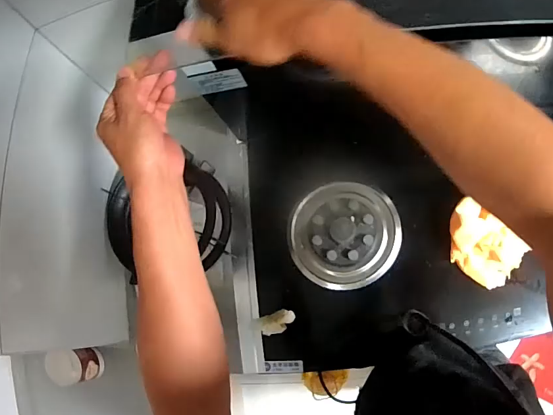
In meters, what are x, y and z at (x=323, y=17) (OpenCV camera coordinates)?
(0.034, -0.144, 0.283)

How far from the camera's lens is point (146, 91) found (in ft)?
1.345

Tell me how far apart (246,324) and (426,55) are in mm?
661

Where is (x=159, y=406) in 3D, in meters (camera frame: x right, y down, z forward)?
(-0.129, 0.212, 0.382)

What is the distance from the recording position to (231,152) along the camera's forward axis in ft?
2.874

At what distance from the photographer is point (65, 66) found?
2.089 feet

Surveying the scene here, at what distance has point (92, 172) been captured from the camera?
74.5 cm

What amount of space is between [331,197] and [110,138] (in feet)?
1.534

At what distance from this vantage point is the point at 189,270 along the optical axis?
392 mm

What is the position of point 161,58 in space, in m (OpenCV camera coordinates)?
(-0.126, -0.155, 0.400)

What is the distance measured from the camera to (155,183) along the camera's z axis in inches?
14.92

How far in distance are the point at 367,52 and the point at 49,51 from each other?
598mm

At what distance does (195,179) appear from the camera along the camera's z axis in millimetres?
785

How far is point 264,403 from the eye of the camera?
1482mm

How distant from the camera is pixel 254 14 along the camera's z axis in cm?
31.2
